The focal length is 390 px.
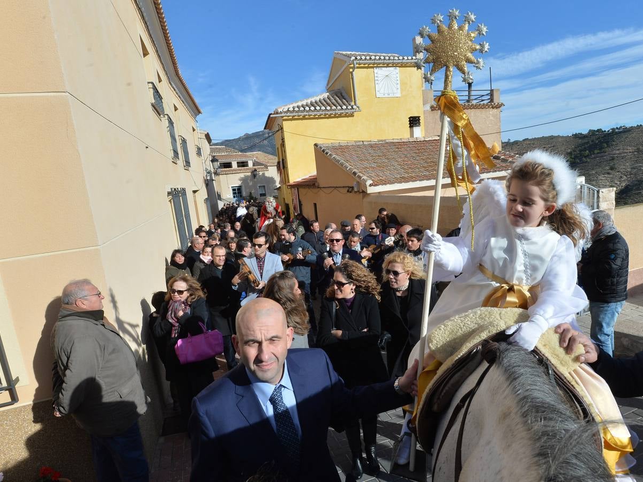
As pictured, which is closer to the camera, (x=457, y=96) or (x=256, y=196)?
(x=457, y=96)

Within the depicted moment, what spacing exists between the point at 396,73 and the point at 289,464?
22.2 metres

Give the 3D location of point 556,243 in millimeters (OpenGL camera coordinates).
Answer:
(1185, -14, -1909)

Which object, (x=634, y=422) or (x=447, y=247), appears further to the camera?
(x=447, y=247)

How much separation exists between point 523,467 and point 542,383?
11.9 inches

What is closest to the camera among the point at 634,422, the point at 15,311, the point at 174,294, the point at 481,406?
the point at 634,422

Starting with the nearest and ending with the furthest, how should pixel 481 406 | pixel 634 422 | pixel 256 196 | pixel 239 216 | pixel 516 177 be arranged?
pixel 634 422 → pixel 481 406 → pixel 516 177 → pixel 239 216 → pixel 256 196

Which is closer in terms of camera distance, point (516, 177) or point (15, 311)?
point (516, 177)

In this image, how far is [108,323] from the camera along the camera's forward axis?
10.3 ft

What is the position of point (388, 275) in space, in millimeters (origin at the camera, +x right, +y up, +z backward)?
(617, -315, -3517)

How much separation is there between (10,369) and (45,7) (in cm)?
270

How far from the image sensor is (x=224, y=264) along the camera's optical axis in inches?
219

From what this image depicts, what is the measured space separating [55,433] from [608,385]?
3854 millimetres

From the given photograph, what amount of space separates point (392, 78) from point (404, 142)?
627 cm

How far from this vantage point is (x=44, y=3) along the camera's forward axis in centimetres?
286

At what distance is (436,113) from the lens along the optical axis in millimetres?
23090

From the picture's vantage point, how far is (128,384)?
3.15 metres

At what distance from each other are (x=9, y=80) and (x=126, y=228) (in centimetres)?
167

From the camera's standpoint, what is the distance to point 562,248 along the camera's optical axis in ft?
6.21

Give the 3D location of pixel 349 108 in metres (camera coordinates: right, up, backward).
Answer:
(1.48, 7.07, -20.57)

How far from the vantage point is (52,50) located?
2923 millimetres

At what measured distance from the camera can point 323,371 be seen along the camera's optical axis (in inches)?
73.7

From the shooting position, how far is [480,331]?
1.45 metres
